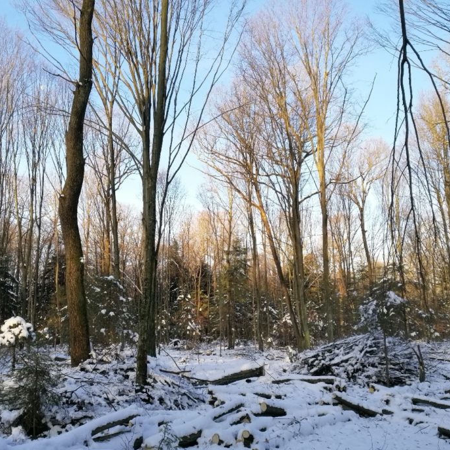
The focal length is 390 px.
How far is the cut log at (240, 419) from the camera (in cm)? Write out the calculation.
Opposite edges: (230, 422), (251, 419)
True span: about 26.8 cm
Apparent span = sqrt((251 - 230)^2 + (422 - 419)^2) = 21 px
Depth = focal length * true span / apparent span = 390 * 26.8 / 21 = 497.7 cm
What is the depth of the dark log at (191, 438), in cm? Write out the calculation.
Opposite edges: (178, 444), (201, 436)
True span: about 27.5 cm
Apparent span = sqrt((201 - 178)^2 + (444 - 436)^2) = 24 px
Depth = focal length * true span / apparent span = 390 * 27.5 / 24 = 446.9 cm
